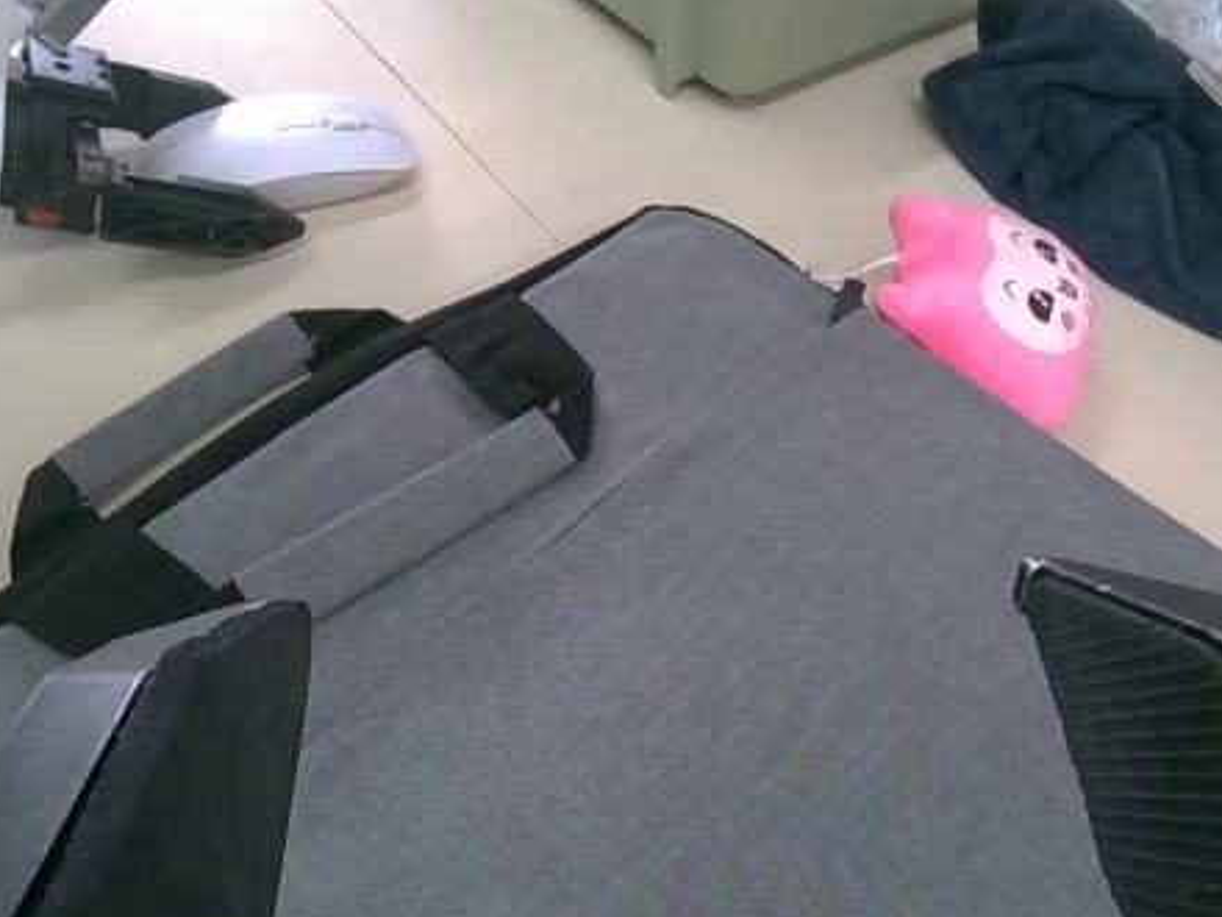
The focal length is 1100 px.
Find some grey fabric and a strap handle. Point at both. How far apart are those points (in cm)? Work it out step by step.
Grey fabric: at (131, 443), depth ≈ 36.2 cm
Strap handle: at (65, 498), depth ≈ 34.3 cm
Difference in the image plane ≈ 2.3 cm
Depth difference = 36.2 − 34.3 = 1.9 cm
Total distance = √(difference in the image plane² + depth difference²) = √(2.3² + 1.9²) = 3.0 cm
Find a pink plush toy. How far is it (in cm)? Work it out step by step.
Position in the image: (990, 293)
Edge pixels: (895, 232), (1088, 359)
Apparent size = √((1088 − 895)² + (359 − 232)²) = 231 px
Actual size ≈ 8.5 cm
Distance = focal length × actual size ÷ apparent size = 1100 × 8.5 ÷ 231 = 40.5 cm
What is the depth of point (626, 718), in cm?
27.0
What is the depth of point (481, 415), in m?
0.325
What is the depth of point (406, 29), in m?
0.545
